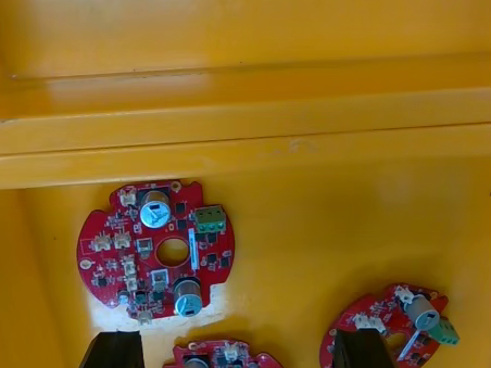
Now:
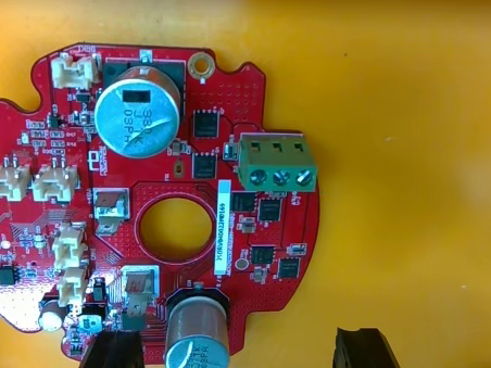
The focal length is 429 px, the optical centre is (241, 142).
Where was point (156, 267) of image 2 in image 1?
[166, 269]
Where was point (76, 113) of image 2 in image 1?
[127, 211]
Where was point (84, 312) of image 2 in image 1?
[137, 293]
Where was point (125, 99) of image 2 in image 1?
[150, 208]
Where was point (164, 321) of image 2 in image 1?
[172, 293]
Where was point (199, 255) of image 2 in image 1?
[184, 262]
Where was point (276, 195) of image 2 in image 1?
[213, 232]
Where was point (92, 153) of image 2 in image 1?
[135, 225]
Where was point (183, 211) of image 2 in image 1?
[174, 243]
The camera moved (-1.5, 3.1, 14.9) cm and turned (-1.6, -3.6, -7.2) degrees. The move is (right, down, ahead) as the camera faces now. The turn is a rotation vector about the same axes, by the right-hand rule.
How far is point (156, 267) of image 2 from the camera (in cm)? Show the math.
In image 1: (166, 269)
Lens distortion: small
With the camera's turn undone = (166, 269) rotated by (1.6, 3.6, 7.2) degrees = (180, 246)
Parallax in x = 180 − 156 = 24 px
Pixels from centre = 180 − 241 = -61 px
Depth = (focal length × move right − pixels from centre × move ahead) / parallax = (429 × (-1.5) − (-61) × 14.9) / 24 = (-643.5 − (-908.9)) / 24 = 265.4 / 24 = 11.1 cm
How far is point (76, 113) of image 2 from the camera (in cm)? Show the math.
In image 1: (127, 211)
Lens distortion: small
With the camera's turn undone = (127, 211) rotated by (1.6, 3.6, 7.2) degrees = (149, 185)
Parallax in x = 149 − 76 = 73 px
Pixels from centre = 149 − 241 = -92 px
Depth = (focal length × move right − pixels from centre × move ahead) / parallax = (429 × (-1.5) − (-92) × 14.9) / 73 = (-643.5 − (-1370.8)) / 73 = 727.3 / 73 = 10.0 cm
